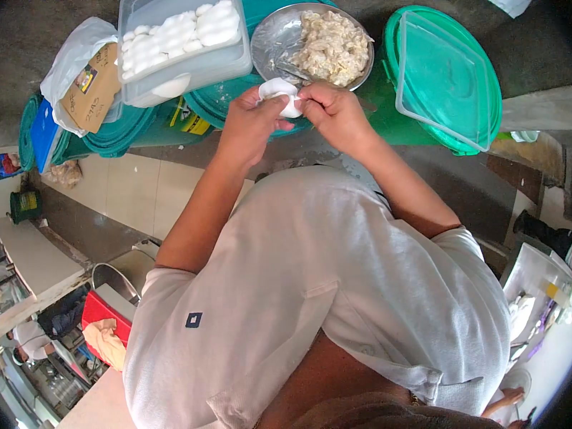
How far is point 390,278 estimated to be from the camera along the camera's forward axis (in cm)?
17.6

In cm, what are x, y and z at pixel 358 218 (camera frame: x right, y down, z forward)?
(8.3, 0.4, 24.2)

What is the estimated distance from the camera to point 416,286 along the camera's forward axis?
0.542ft

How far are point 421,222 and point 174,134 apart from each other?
0.773 m

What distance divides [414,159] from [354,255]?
1303 millimetres

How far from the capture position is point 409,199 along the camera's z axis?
0.934 ft

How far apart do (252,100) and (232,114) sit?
1.38 inches

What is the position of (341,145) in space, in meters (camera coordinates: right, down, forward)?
(0.074, -0.090, 0.273)

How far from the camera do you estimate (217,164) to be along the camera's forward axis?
0.265 meters

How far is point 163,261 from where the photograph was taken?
303 millimetres

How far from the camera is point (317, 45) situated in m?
0.331

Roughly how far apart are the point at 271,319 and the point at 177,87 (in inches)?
16.59

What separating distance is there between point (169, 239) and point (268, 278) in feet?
0.657

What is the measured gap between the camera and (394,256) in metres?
0.195

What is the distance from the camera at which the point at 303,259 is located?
0.686 feet

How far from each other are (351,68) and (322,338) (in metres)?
0.438

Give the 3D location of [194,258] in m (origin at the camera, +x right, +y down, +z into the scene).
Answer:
(-0.130, 0.064, 0.290)

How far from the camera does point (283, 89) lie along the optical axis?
10.99 inches
